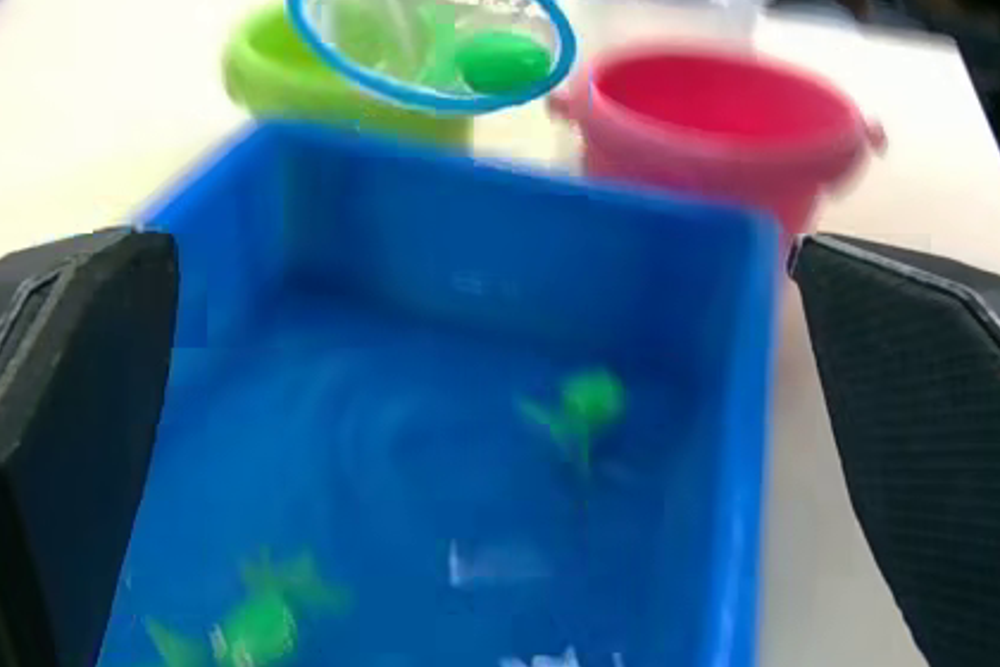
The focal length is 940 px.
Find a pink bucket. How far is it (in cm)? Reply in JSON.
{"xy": [670, 89], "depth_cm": 36.9}
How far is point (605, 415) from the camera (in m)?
0.317
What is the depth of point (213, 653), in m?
0.240
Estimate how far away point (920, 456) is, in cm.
7.6
